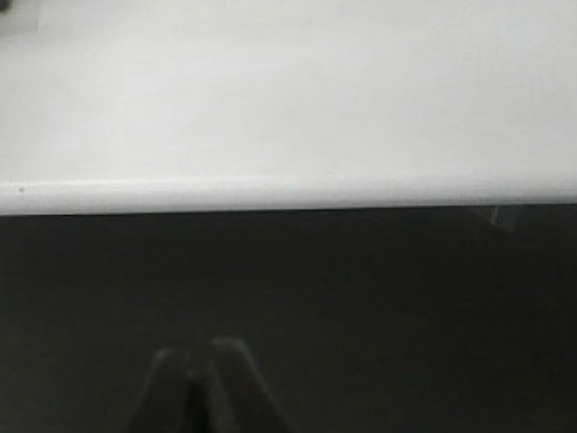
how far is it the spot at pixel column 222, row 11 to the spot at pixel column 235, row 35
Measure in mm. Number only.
17

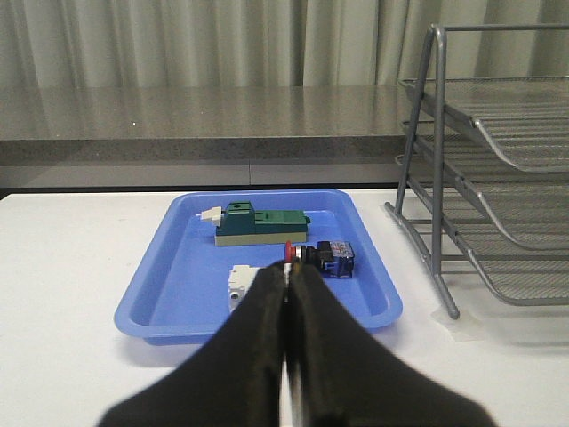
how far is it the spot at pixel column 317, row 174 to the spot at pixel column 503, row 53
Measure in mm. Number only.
855

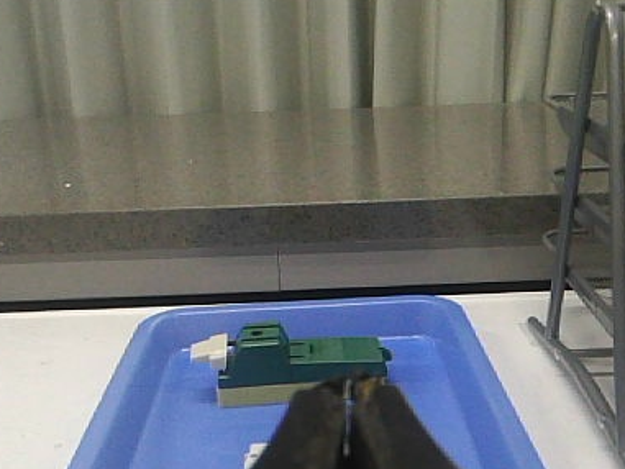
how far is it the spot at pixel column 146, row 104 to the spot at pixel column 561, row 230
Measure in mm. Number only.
878

